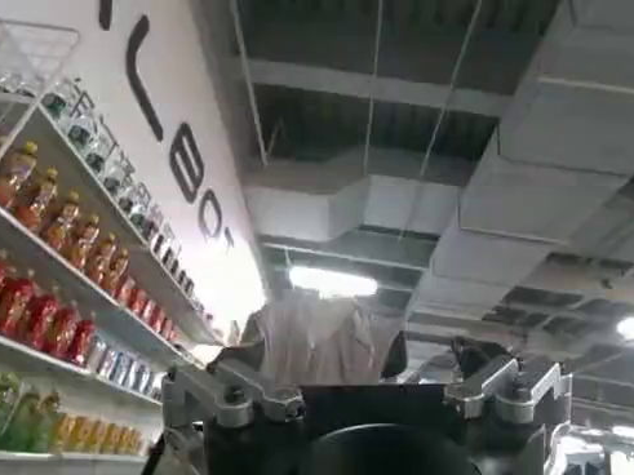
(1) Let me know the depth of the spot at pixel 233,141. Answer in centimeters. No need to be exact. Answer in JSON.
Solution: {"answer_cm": 39}
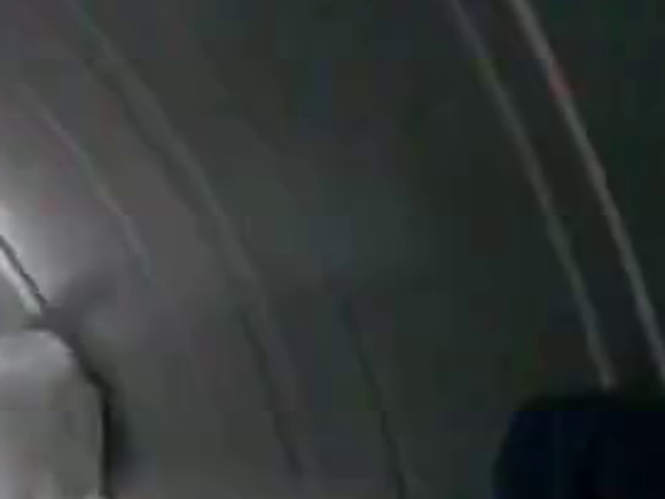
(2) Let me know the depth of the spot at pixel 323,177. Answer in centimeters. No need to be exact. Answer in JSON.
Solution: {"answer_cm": 23}
